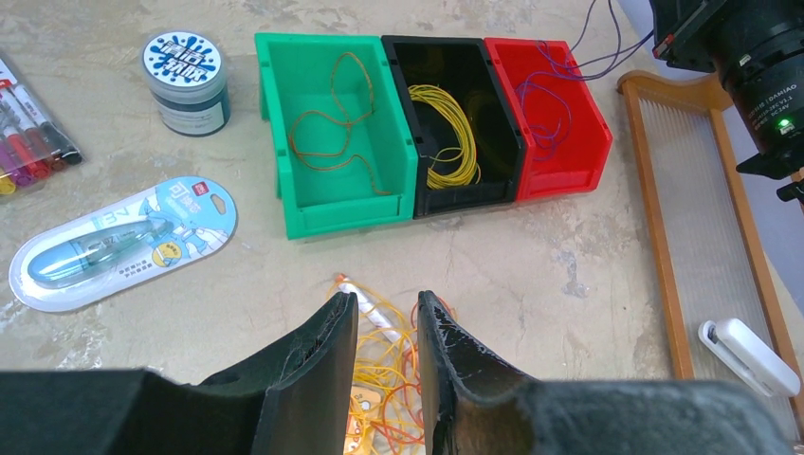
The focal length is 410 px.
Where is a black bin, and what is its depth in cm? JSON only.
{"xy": [446, 133], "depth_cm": 48.1}
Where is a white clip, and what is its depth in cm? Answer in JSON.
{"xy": [750, 355], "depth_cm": 43.6}
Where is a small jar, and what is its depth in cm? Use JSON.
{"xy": [185, 81], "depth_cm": 33.5}
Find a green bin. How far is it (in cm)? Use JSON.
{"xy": [332, 141], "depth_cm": 43.2}
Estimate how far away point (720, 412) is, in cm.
3.1
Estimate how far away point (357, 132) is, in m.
0.445
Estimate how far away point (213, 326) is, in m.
0.339
